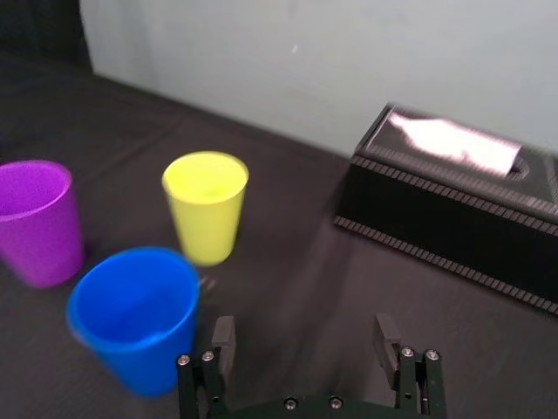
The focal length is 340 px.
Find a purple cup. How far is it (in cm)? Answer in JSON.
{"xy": [37, 223], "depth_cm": 22.4}
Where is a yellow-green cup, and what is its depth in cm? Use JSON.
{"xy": [207, 205], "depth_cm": 24.9}
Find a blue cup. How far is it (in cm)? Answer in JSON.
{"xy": [135, 313], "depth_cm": 23.0}
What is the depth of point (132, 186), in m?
0.379
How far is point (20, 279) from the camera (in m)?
0.274
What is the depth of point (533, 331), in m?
0.296
